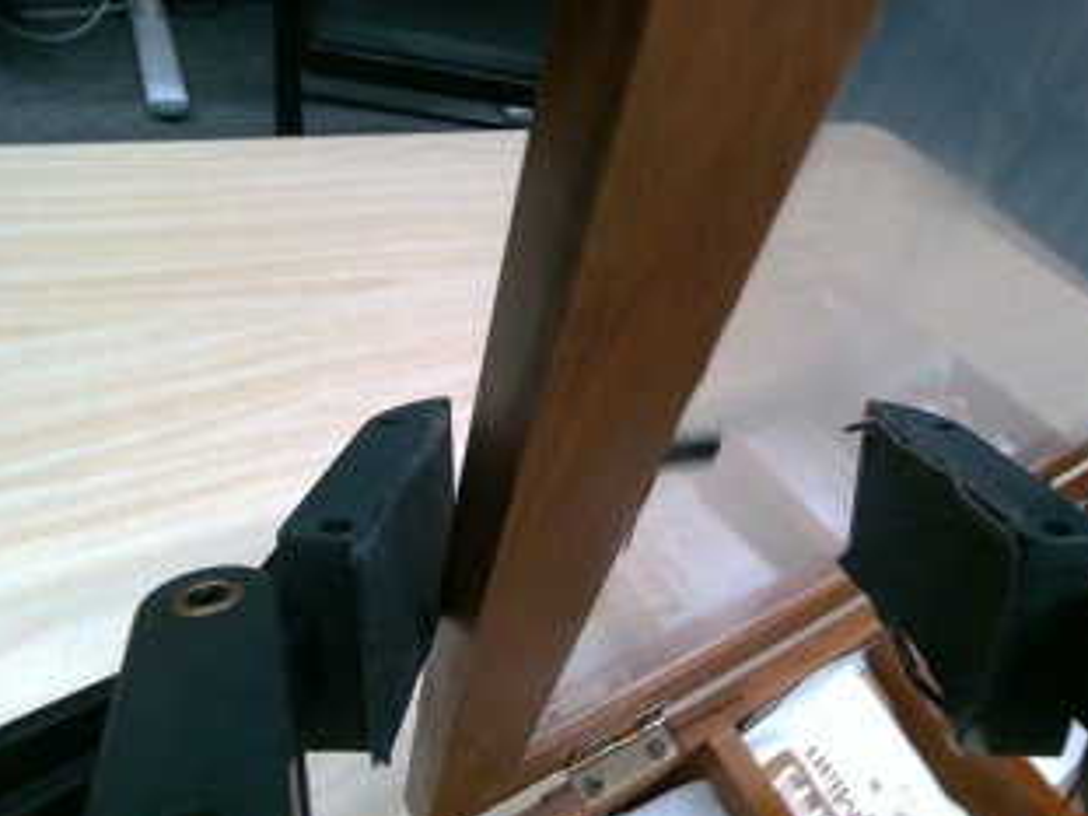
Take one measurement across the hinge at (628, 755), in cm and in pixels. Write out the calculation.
True span: about 2.3 cm
Opposite edges: (576, 786), (669, 732)
Span in pixels = sqrt((669 - 576)^2 + (786 - 732)^2) = 108 px
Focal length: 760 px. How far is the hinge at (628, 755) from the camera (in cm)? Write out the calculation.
Depth = focal length * true span / span in pixels = 760 * 2.3 / 108 = 16.2 cm
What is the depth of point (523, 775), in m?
0.142
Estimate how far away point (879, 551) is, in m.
0.092
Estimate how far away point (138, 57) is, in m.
1.559
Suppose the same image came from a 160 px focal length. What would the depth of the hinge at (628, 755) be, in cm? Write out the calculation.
Depth = focal length * true span / span in pixels = 160 * 2.3 / 108 = 3.4 cm
